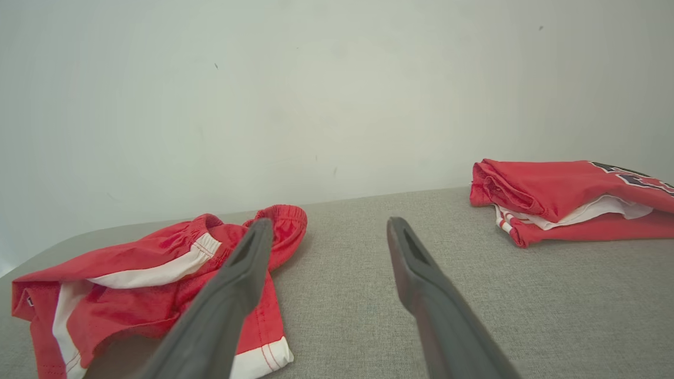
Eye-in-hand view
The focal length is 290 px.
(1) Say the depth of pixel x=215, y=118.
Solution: Roughly 608 mm.
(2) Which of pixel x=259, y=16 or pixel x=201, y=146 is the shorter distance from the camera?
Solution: Pretty sure it's pixel x=259, y=16.
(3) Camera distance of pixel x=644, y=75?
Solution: It's about 469 mm away.
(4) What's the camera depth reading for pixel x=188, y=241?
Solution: Around 259 mm.
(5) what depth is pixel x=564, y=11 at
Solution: About 460 mm.
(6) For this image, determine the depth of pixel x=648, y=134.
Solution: About 498 mm.
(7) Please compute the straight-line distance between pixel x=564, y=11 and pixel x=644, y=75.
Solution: ~185 mm
